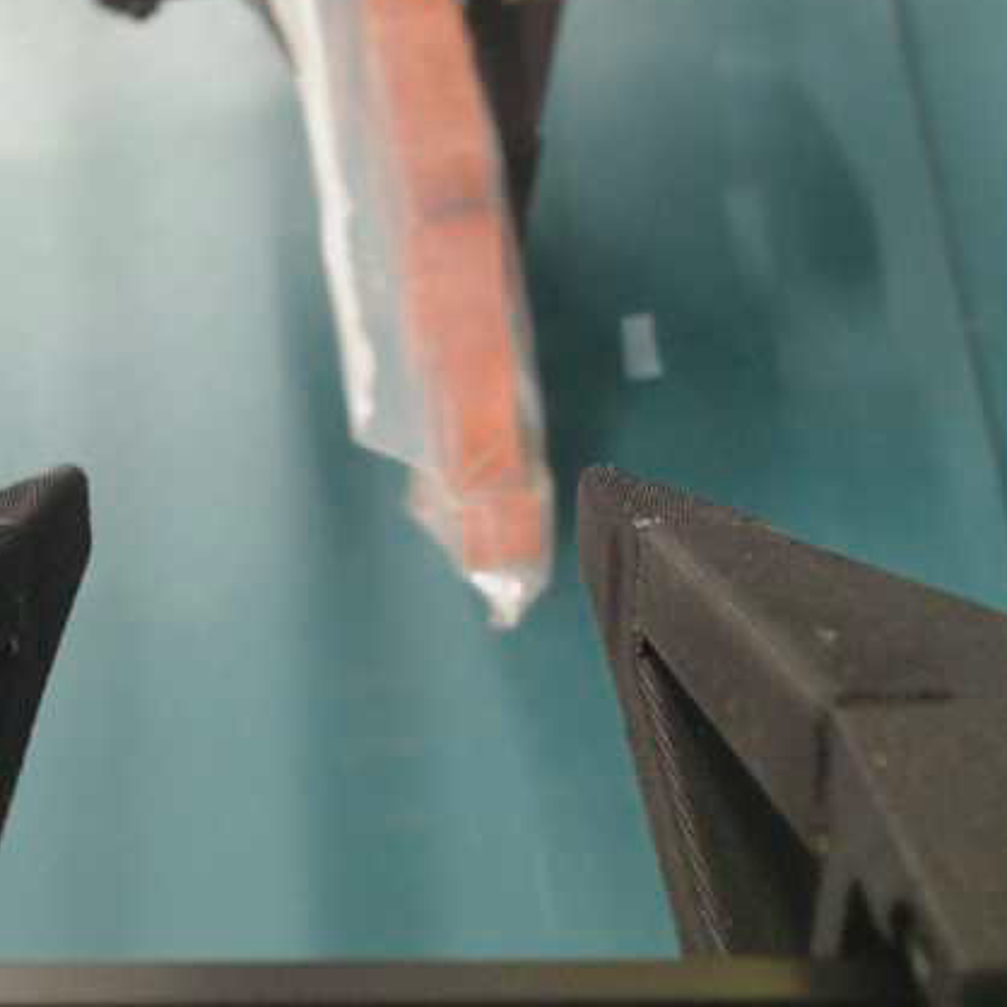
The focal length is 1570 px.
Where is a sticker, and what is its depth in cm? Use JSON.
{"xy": [642, 348], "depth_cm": 42.6}
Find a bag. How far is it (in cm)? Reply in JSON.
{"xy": [422, 215], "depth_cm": 33.4}
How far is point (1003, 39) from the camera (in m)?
0.44
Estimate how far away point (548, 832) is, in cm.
38.9
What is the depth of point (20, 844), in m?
0.41
